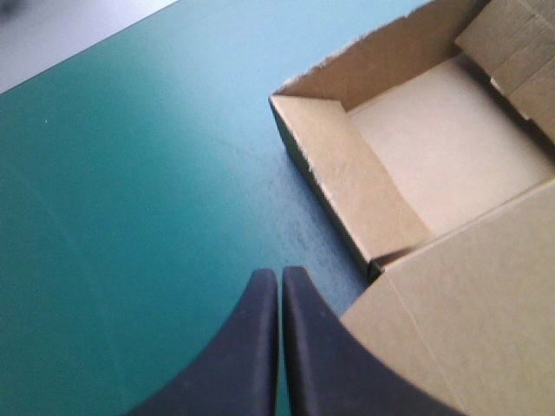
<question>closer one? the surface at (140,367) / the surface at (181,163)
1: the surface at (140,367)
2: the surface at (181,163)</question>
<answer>1</answer>
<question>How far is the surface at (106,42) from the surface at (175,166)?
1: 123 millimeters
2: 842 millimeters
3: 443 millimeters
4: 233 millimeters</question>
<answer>4</answer>
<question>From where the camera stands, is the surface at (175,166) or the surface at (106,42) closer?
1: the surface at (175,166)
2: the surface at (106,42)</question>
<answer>1</answer>
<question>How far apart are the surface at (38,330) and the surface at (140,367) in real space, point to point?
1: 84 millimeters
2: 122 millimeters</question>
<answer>2</answer>
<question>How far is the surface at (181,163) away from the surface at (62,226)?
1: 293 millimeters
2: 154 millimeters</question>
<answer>2</answer>
